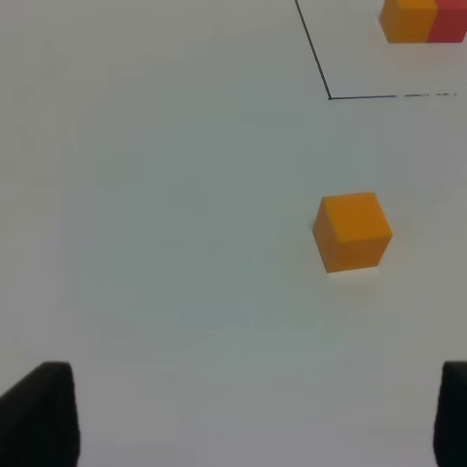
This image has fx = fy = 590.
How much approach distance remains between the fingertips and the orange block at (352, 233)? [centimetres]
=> Roughly 22.9 centimetres
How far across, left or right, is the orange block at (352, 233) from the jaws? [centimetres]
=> Right: 6.3 centimetres
